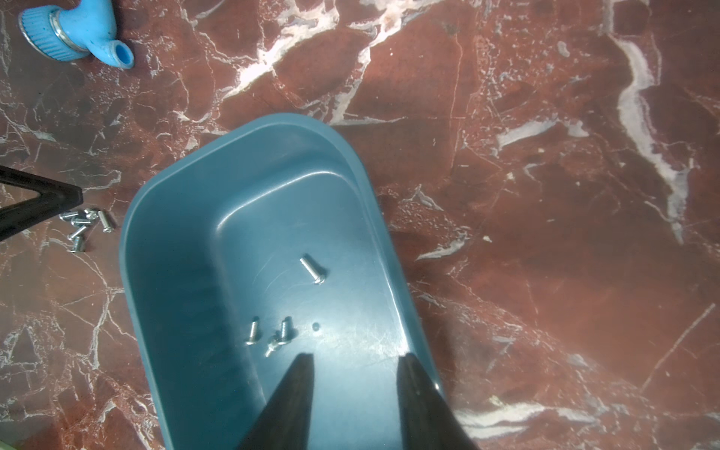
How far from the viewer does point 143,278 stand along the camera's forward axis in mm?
164

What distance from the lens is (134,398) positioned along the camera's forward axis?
24.8 cm

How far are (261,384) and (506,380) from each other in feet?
0.601

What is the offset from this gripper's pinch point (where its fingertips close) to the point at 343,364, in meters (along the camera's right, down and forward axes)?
(-0.009, 0.049, 0.095)

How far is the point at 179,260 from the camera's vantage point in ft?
0.615

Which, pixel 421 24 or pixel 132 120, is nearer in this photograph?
pixel 421 24

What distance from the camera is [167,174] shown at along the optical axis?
0.487ft

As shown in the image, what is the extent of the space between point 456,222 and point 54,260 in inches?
16.00

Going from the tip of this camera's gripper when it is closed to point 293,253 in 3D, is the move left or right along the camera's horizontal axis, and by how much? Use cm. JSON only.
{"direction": "left", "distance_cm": 4.8}

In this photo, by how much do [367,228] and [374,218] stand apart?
2.58 inches

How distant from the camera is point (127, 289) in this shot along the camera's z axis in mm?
157

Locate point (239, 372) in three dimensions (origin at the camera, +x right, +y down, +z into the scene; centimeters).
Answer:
(-9.3, 11.3, 20.3)

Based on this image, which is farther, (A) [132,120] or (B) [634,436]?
(A) [132,120]

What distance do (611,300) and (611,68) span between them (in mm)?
129

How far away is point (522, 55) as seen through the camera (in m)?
0.161

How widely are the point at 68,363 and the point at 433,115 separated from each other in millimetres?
427

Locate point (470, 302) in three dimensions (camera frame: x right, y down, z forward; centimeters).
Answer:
(7.9, 5.1, 17.1)

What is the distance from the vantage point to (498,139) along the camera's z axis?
0.541 feet

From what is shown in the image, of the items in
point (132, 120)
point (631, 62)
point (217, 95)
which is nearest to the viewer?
point (631, 62)

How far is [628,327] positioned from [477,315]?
0.083 m

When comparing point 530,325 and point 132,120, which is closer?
point 530,325

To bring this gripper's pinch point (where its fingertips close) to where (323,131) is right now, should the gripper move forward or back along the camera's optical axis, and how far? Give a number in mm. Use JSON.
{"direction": "forward", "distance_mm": 28}

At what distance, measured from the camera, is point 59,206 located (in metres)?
0.215

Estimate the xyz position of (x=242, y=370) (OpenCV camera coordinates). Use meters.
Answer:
(-0.091, 0.112, 0.205)

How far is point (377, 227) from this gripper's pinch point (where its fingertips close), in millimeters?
54

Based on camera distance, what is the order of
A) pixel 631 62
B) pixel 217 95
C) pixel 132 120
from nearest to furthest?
pixel 631 62 < pixel 217 95 < pixel 132 120

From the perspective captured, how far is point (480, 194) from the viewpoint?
16.8 centimetres
